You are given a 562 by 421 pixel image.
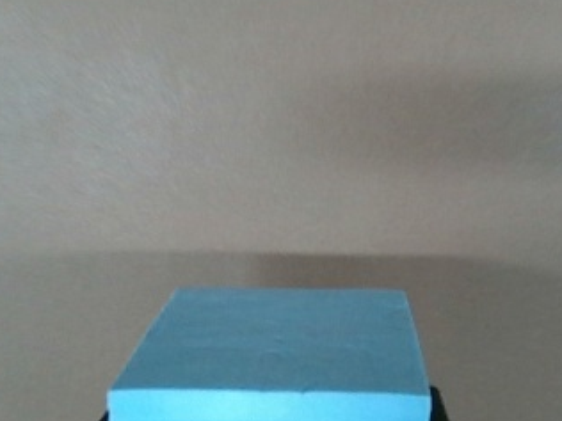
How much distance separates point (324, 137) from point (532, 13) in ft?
0.263

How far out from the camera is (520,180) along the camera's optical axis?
0.749 feet

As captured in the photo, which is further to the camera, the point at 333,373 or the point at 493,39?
the point at 493,39

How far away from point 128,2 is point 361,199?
10.2 centimetres

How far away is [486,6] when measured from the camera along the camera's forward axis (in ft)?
0.726

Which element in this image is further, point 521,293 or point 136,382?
point 521,293

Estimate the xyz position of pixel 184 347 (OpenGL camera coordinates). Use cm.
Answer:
(-2.0, -2.9, -14.9)

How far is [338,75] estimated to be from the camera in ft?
0.748

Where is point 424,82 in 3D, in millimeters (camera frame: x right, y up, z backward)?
(48, 43, -226)

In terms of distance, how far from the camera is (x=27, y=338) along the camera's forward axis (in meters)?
0.249

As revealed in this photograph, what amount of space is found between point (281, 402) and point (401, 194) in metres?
0.118

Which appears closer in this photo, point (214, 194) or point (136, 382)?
point (136, 382)

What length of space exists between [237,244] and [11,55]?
0.325ft

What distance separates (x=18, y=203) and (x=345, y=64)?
122mm

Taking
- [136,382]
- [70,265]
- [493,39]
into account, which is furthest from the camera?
[70,265]

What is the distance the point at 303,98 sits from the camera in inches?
9.05

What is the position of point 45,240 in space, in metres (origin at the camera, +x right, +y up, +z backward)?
(-0.081, -0.010, -0.244)

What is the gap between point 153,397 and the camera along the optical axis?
0.131 meters

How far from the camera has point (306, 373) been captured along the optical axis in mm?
136

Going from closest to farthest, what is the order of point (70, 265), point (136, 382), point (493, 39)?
1. point (136, 382)
2. point (493, 39)
3. point (70, 265)

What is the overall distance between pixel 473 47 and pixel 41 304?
173mm

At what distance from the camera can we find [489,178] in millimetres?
229

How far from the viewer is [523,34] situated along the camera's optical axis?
22.2cm
